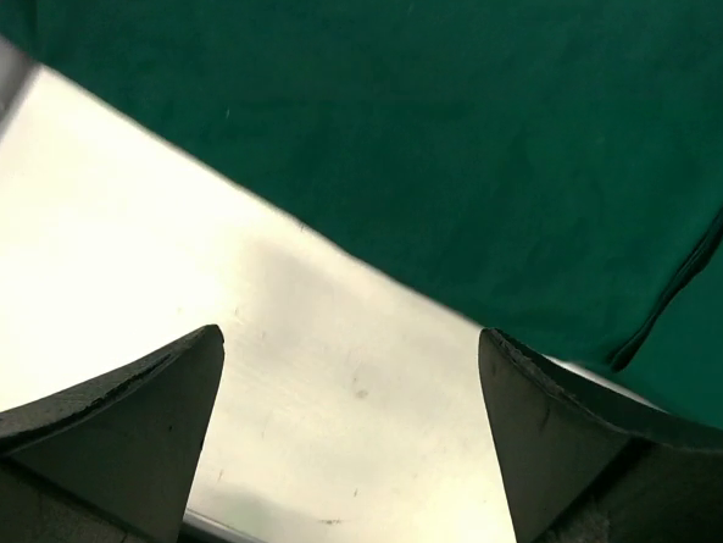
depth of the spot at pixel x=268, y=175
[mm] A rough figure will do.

317 millimeters

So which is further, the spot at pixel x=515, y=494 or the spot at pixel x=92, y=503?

the spot at pixel x=515, y=494

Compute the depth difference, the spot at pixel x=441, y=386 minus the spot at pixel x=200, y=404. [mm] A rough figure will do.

233 millimeters

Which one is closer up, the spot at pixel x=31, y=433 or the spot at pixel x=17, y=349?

the spot at pixel x=31, y=433

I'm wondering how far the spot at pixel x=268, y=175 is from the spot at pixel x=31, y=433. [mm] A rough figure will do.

264 millimeters

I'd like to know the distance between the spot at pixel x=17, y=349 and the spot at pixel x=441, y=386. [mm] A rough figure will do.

292 millimeters

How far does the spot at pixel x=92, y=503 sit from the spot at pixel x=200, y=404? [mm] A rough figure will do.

50 millimeters

